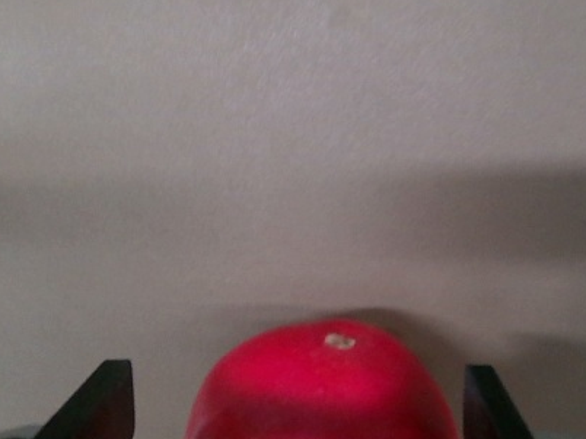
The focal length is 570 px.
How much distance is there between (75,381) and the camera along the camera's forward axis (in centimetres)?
23.8

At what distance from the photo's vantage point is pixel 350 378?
15.2 centimetres

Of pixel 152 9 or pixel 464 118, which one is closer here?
pixel 464 118

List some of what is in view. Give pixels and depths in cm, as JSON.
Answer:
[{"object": "pomegranate", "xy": [321, 420], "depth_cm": 14.6}]

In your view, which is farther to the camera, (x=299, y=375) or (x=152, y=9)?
(x=152, y=9)

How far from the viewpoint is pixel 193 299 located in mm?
214

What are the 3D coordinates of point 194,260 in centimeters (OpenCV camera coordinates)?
(-3.5, 1.4, 21.1)

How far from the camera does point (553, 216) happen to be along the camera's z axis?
169mm

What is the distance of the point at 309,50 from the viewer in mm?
184

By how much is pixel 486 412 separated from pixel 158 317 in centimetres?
13.3

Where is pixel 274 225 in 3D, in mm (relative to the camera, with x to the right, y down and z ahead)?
(-6, 2, 199)

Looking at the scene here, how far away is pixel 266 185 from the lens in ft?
0.65

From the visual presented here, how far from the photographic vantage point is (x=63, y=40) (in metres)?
0.21

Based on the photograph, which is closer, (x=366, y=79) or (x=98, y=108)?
(x=366, y=79)

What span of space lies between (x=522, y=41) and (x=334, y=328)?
10.4 cm

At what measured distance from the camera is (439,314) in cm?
18.6

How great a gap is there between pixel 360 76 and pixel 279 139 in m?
0.04

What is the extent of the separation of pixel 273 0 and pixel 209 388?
0.406 ft
